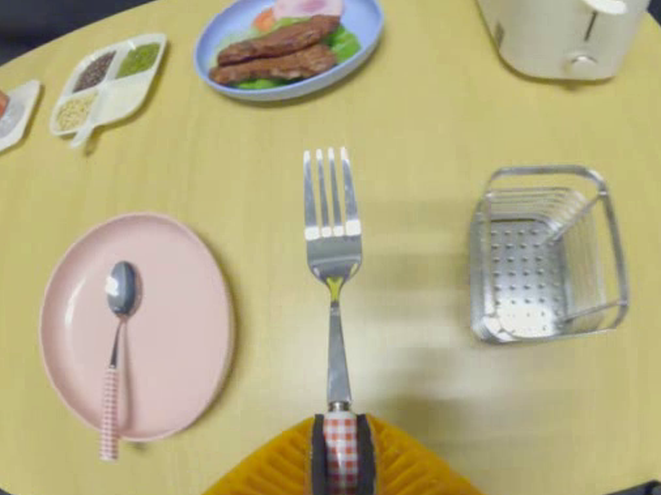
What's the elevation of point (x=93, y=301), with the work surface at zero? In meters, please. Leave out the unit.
0.017

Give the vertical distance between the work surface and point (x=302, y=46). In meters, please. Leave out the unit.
0.035

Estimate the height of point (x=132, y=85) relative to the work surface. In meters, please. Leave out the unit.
0.025

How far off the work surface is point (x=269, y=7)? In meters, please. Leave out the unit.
0.017

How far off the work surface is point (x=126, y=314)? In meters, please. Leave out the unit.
0.016

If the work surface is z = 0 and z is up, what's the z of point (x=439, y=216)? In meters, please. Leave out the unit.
0.000

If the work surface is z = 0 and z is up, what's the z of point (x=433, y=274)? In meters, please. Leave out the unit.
0.000

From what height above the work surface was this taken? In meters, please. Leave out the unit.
0.308

